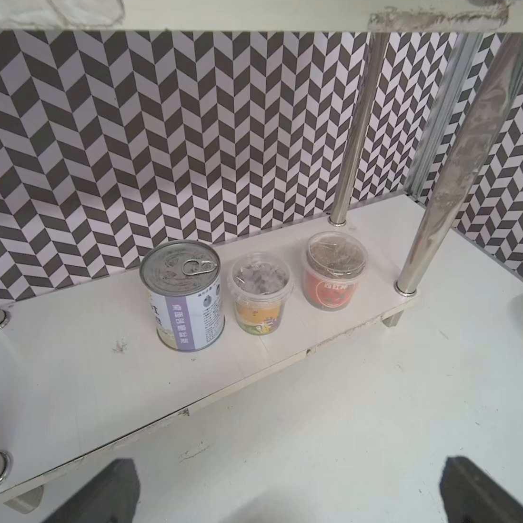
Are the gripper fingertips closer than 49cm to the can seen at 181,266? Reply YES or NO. YES
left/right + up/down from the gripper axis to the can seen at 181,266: 8.8cm to the left, then 3.7cm down
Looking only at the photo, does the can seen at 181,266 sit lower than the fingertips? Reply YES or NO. NO
